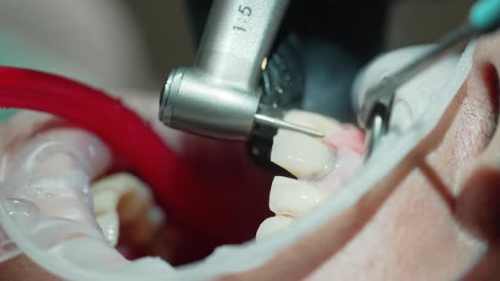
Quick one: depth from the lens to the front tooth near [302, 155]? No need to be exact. 5 inches
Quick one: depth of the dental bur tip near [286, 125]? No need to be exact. 5 inches
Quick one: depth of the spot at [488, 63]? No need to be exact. 5 inches
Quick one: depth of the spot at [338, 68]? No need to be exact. 7 inches
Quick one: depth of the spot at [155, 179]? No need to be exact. 6 inches
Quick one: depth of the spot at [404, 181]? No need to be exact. 5 inches
